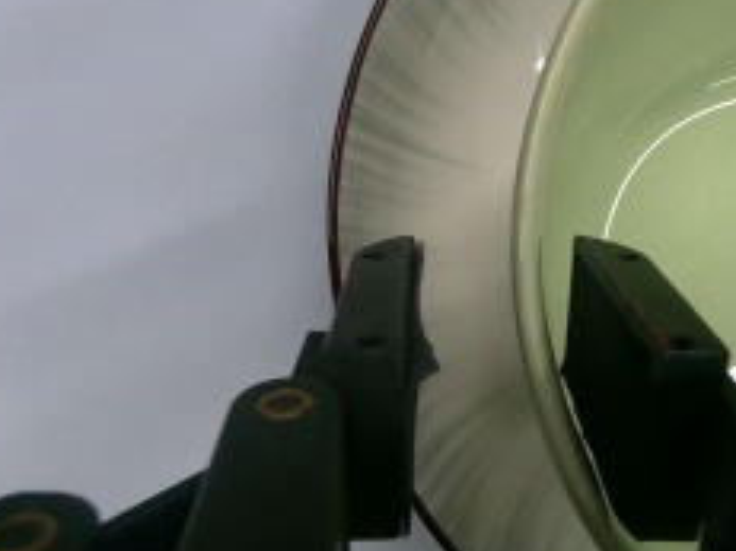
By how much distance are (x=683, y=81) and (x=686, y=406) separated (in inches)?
4.41

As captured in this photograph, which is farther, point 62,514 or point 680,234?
point 680,234

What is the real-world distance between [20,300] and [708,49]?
177 mm

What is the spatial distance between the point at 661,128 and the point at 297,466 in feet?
0.45

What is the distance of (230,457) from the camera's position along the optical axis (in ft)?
0.22

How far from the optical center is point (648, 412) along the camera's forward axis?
73 mm

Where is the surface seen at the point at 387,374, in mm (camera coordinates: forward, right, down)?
(79, 2, 11)

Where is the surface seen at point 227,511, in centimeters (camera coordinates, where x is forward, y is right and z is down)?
(6.1, -1.2, 2.0)

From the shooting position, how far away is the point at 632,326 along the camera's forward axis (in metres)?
0.08

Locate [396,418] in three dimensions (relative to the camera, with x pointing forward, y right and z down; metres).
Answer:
(0.078, 0.003, 0.016)

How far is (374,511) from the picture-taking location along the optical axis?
0.08 metres

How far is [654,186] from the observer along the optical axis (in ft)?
0.54

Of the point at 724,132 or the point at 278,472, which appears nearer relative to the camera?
the point at 278,472

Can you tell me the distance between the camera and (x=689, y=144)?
0.17 meters

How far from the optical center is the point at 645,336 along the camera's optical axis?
0.244 feet

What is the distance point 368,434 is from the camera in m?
0.08

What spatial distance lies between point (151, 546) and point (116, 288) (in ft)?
0.39

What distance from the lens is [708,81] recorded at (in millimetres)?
160

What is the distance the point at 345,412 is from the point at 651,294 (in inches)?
1.56

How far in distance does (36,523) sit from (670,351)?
63 mm
